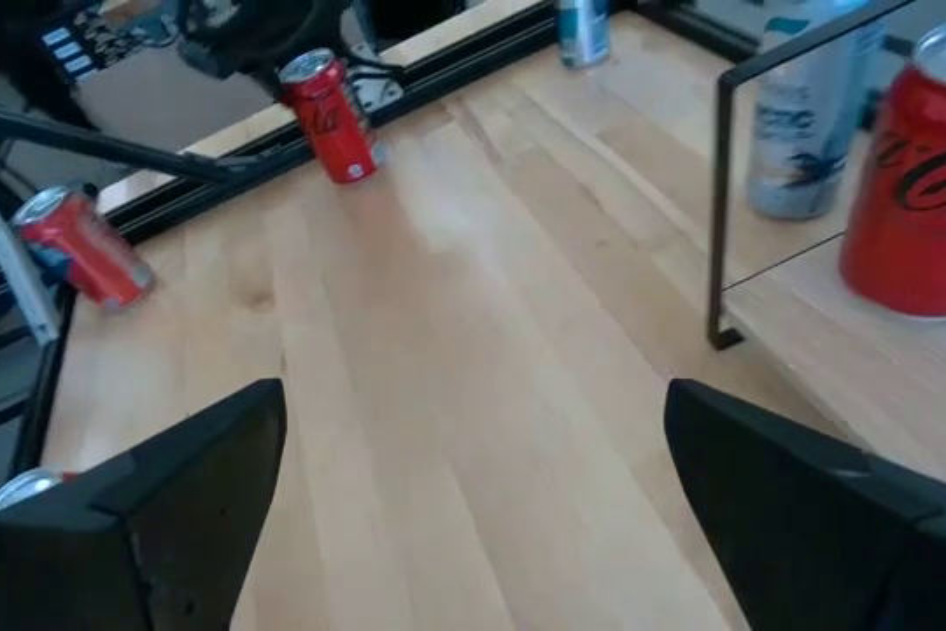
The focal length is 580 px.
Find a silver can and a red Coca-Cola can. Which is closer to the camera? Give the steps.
Silver can: at (585, 41), depth ~ 58.6 cm
Red Coca-Cola can: at (915, 237), depth ~ 25.3 cm
Comparison: 25.3 < 58.6
Closer to the camera: red Coca-Cola can
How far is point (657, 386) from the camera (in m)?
0.35
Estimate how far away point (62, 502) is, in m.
0.06
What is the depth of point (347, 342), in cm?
45.8
